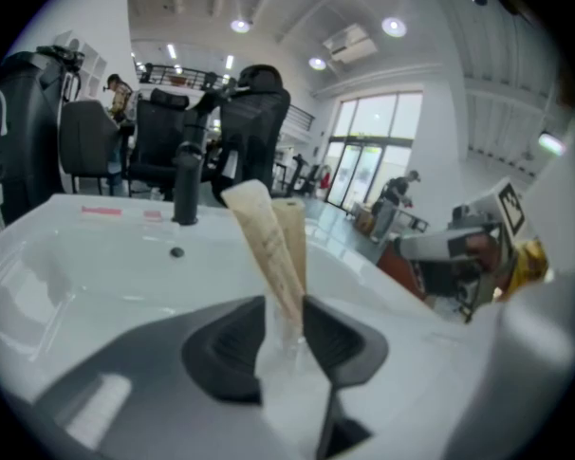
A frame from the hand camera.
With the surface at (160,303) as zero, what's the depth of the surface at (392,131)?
2.83 meters more distance.
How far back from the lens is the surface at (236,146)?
0.69 meters from the camera.
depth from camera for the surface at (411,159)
It's 2.61 meters away.
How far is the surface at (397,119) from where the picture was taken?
About 2.77 meters.
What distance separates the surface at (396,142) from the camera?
It's roughly 2.93 meters from the lens.
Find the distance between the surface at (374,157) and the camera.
The camera is 3.56 meters from the surface at (374,157).
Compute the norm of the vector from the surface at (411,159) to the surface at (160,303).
They're about 4.40 meters apart.
